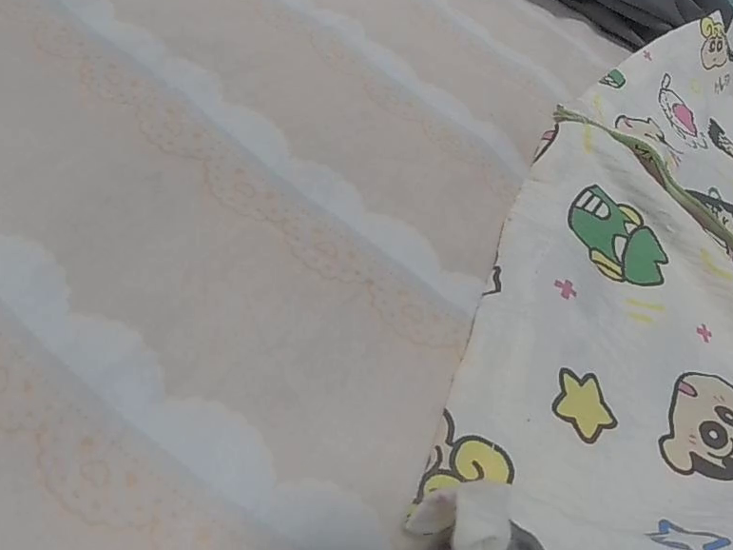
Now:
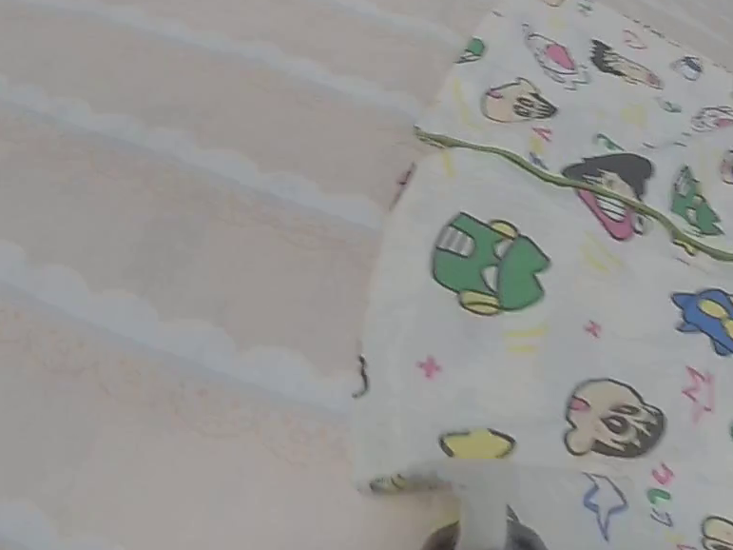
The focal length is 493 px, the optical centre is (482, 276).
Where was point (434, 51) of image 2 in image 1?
[536, 95]
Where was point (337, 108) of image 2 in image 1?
[411, 114]
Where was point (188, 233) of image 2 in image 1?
[162, 198]
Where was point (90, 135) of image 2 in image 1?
[99, 40]
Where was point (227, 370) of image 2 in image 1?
[139, 418]
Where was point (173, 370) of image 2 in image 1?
[60, 388]
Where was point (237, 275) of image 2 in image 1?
[206, 279]
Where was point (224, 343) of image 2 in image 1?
[150, 373]
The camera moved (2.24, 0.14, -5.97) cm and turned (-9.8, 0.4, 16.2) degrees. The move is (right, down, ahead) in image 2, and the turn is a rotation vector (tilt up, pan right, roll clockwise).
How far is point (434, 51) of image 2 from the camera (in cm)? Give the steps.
In image 1: (536, 95)
Lens distortion: too large to triangulate
Estimated depth: about 27.8 cm
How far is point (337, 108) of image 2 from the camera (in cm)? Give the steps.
In image 1: (411, 114)
Lens distortion: too large to triangulate
Estimated depth: about 22.9 cm
